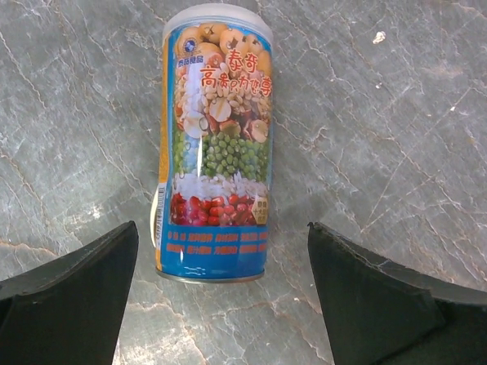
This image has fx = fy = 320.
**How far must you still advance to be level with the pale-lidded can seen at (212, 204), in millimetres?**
Approx. 16 millimetres

